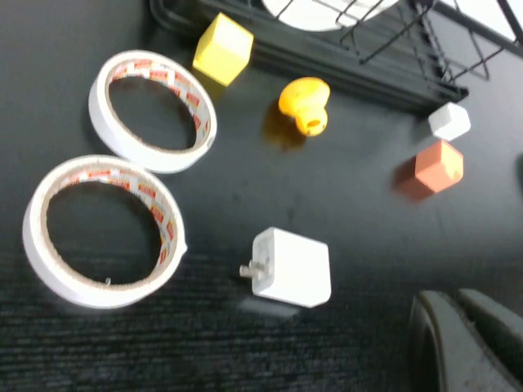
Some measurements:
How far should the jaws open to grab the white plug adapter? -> Roughly 6.1 cm.
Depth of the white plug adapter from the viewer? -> Roughly 35.7 cm.
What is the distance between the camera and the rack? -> Roughly 56.0 cm.
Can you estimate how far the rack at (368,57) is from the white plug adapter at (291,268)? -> Roughly 31.0 cm.
